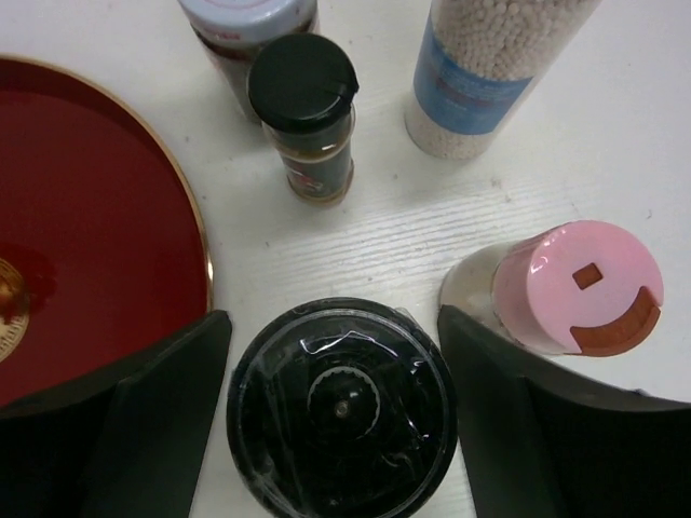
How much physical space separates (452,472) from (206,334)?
174 millimetres

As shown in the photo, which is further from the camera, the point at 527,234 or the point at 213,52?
the point at 527,234

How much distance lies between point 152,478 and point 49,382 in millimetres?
197

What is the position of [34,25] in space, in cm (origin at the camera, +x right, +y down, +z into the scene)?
(-20.7, -15.7, 27.8)

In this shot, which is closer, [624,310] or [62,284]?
[624,310]

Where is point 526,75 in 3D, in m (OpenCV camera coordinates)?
(0.073, -0.077, 0.173)

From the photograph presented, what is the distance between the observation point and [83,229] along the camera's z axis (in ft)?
0.828

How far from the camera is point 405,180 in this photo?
0.851ft

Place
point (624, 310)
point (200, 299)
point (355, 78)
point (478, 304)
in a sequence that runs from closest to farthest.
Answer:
1. point (624, 310)
2. point (355, 78)
3. point (478, 304)
4. point (200, 299)

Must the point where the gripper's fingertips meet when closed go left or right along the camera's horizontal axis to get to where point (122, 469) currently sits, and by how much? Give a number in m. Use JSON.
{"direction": "left", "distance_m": 0.037}

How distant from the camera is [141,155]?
0.258 m

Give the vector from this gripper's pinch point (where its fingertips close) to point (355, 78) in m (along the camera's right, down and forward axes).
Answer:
(0.008, -0.089, 0.011)

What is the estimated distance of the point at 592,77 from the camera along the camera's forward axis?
269 millimetres

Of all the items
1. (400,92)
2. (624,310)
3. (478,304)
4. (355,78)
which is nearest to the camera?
(624,310)

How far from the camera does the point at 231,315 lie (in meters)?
0.247

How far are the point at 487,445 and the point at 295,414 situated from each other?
4.7cm

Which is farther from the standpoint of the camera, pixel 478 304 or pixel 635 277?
pixel 478 304

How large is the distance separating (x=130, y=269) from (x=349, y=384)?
192mm

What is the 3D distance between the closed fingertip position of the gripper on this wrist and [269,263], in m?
0.112

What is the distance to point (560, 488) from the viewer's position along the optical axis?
0.066 meters

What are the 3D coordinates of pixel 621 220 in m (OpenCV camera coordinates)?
(0.166, -0.025, 0.254)

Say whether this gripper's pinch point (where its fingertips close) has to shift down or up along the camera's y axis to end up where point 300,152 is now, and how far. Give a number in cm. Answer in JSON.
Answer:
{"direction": "up", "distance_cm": 6.6}

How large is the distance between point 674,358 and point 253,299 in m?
0.245

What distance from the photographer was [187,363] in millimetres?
109

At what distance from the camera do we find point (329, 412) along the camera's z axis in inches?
4.21

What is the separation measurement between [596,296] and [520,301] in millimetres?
24

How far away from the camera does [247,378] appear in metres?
0.111
